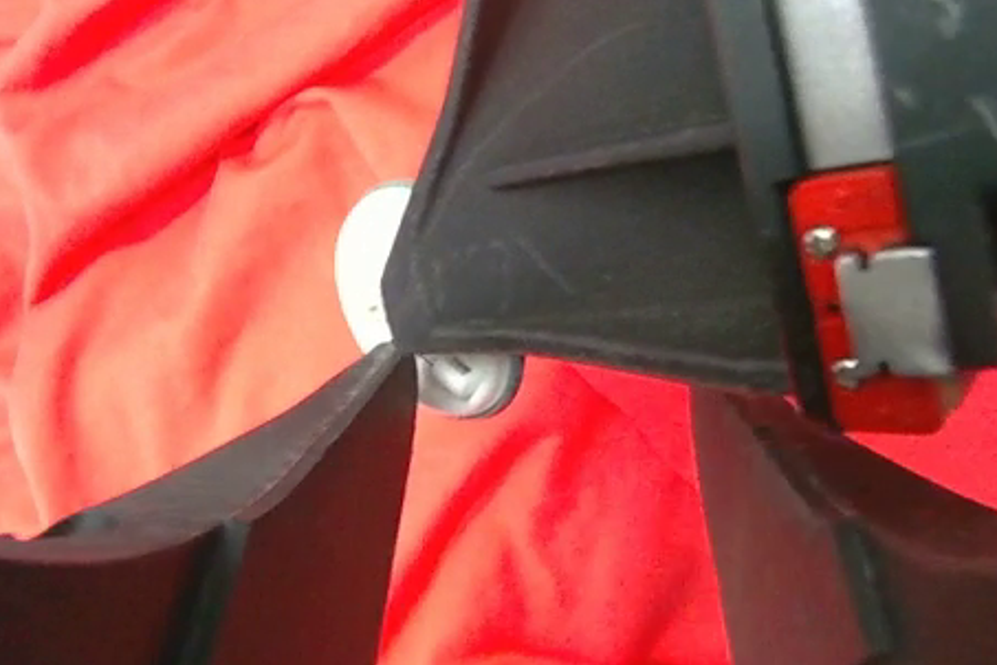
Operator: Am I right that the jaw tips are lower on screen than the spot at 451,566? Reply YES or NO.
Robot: NO
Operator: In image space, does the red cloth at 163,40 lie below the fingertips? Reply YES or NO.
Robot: NO
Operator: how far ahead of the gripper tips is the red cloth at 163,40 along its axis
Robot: 6.7 in
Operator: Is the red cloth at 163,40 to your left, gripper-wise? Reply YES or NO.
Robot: YES
